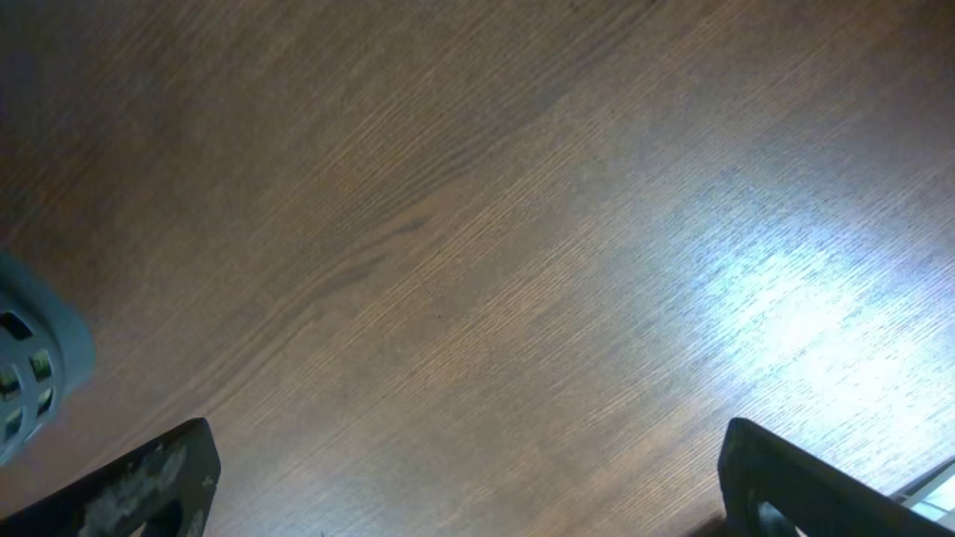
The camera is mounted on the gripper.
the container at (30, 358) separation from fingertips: 13.0 inches
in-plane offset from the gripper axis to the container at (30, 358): 10.6 inches to the left, 3.9 inches down
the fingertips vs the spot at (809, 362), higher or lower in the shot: lower
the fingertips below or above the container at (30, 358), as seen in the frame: below
